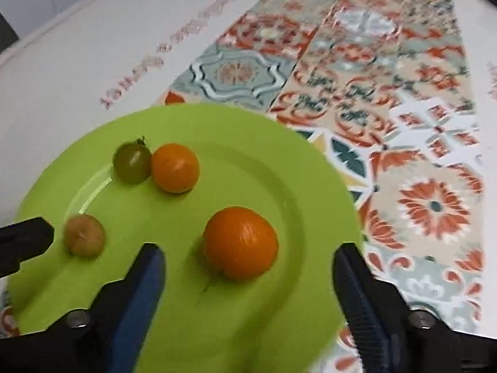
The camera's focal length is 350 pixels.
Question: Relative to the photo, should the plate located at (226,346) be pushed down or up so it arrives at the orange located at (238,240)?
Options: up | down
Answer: up

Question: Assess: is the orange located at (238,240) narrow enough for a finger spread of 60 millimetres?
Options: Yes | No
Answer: Yes

